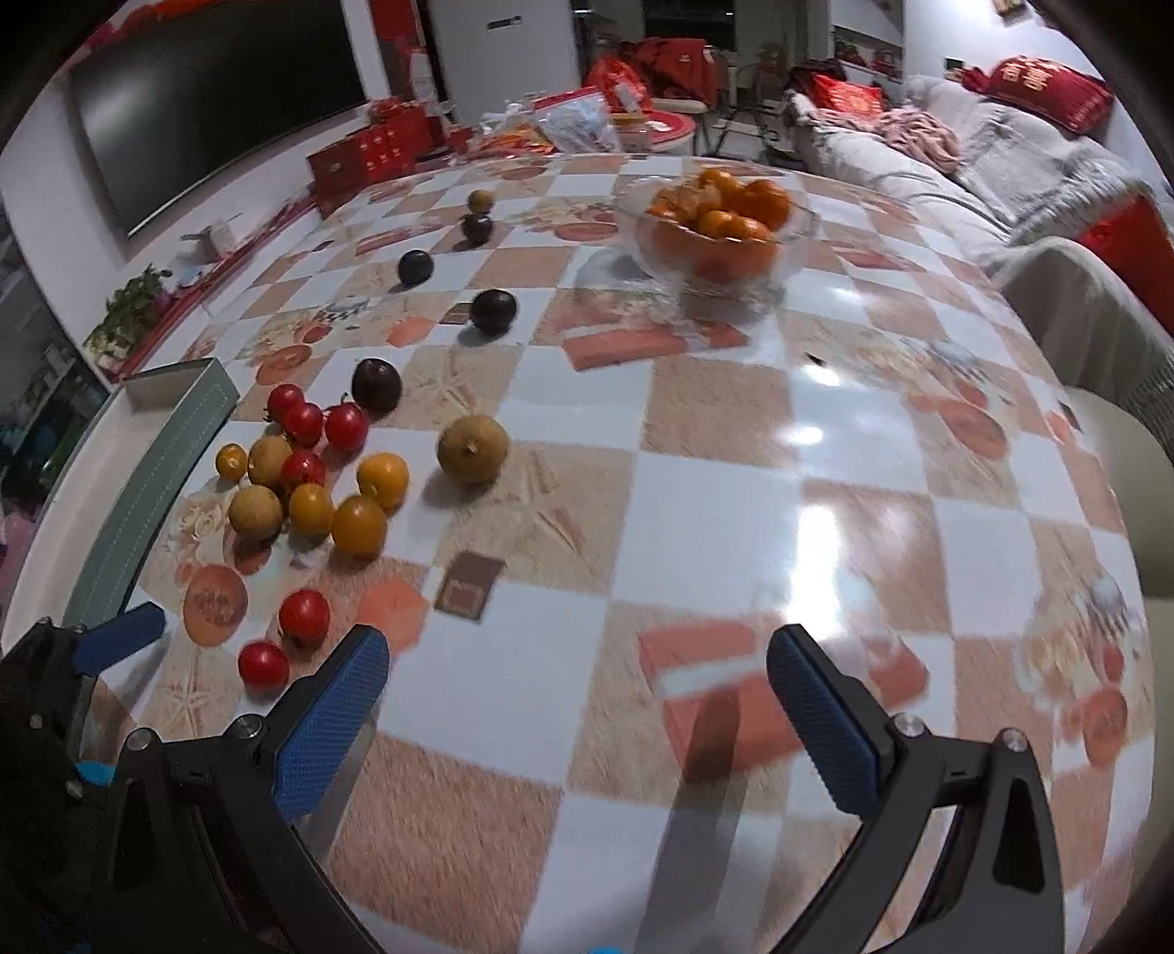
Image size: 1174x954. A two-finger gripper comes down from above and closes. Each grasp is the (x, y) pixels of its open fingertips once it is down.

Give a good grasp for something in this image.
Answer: [[354, 581], [403, 450]]

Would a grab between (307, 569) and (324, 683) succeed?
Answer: Yes

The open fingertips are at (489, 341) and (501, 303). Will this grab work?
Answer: Yes

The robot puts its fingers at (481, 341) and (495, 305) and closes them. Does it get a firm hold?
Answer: Yes

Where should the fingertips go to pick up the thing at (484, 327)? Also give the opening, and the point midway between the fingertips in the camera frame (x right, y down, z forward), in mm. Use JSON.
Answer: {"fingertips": [[437, 328], [560, 310]], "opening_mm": 70, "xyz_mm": [-43, -100, 230]}

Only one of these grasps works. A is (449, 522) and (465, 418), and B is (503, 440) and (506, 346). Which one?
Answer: A

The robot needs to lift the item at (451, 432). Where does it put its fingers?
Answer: [[464, 536], [481, 407]]

